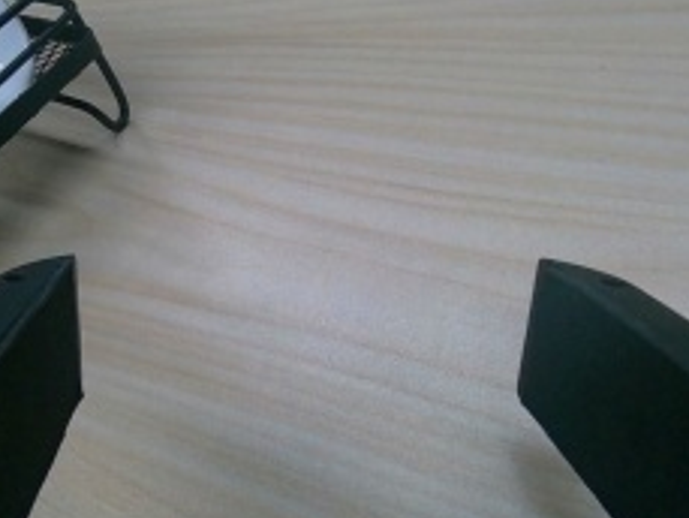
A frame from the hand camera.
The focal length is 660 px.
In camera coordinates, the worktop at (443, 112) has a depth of 6.7in.
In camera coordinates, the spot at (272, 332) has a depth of 5.5in.
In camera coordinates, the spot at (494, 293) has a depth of 5.3in.
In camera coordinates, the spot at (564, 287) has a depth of 3.7in.
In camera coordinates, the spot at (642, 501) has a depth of 3.1in.
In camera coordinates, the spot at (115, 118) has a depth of 7.6in.
